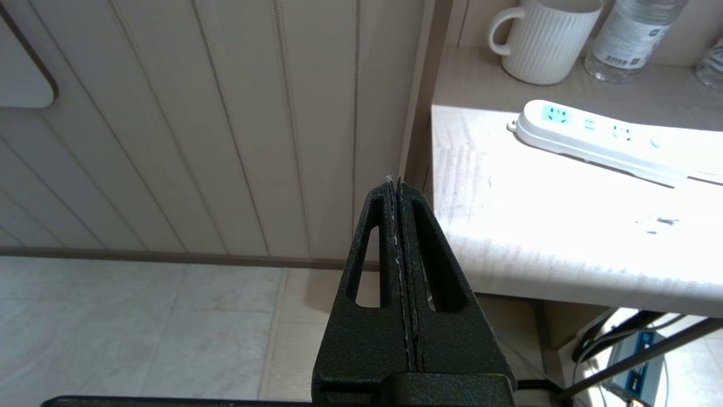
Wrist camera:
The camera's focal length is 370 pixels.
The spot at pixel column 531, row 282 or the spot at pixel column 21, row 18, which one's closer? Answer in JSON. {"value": "spot at pixel column 531, row 282"}
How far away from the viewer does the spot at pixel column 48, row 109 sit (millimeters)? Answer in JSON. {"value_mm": 758}
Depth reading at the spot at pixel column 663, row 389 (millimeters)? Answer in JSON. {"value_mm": 918}
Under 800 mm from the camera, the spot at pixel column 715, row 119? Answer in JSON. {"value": true}
